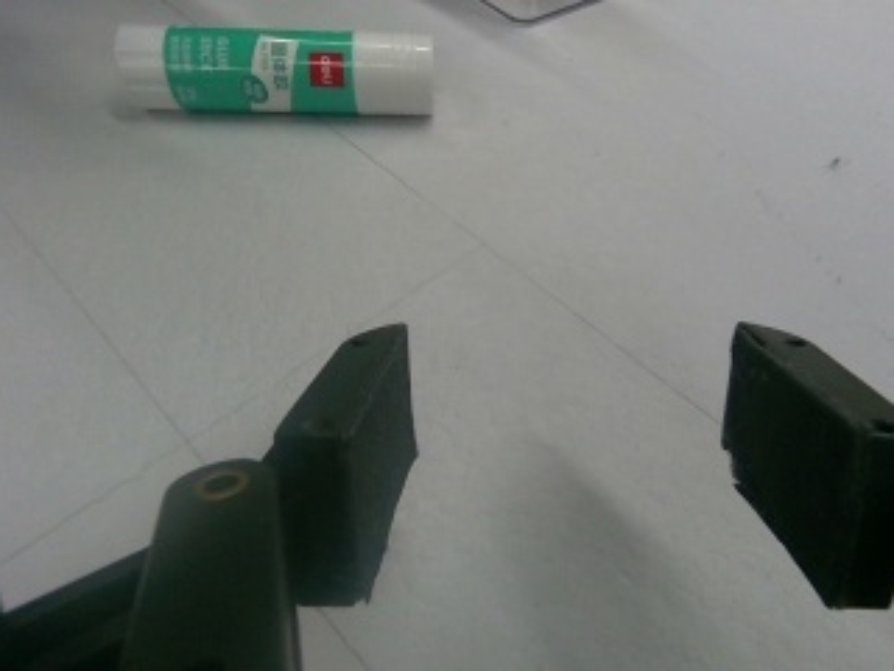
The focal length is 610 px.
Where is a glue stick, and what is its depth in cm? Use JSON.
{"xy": [188, 68], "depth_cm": 18.6}
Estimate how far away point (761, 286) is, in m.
0.181
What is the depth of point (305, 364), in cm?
15.0
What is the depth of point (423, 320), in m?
0.161
